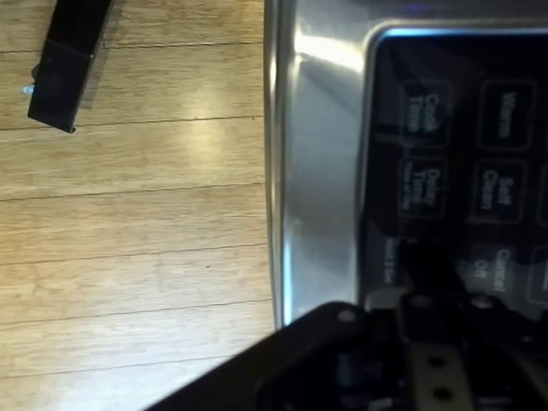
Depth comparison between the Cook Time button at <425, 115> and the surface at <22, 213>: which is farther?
the surface at <22, 213>
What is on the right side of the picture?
It is a dark control panel with labelled buttons, set in a silver metal frame.
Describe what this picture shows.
A black gripper is in front of an appliance control panel with a silver frame, next to a light wood-plank surface with a dark, narrow object on it.
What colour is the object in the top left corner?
Mostly black
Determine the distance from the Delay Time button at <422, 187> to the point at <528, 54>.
1.9 inches
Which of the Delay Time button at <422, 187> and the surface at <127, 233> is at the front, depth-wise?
the Delay Time button at <422, 187>
